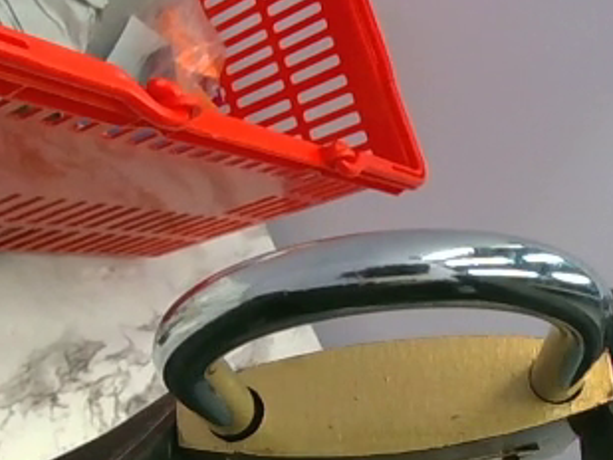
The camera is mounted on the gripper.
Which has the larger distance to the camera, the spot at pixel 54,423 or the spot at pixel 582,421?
The spot at pixel 54,423

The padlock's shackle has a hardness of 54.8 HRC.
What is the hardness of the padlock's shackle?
The shackle's hardness is 54.8 HRC.

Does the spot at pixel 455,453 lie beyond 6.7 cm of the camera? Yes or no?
Yes

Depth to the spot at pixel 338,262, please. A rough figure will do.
8 cm

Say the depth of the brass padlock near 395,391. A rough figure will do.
12 cm

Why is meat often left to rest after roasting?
Resting lets the juices settle back through the meat so fewer run out when it is cut.

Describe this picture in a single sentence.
A padlock with a shiny metal shackle and a brass-coloured body is seen close up, with a red plastic basket behind it.

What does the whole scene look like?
A gold-coloured padlock with a silvery shackle fills the lower part of the view. Above it on the left is a red slotted plastic basket with some items inside, on a white surface with grey marbling. The background on the right is a plain pale grey.

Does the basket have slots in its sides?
Yes, it does.

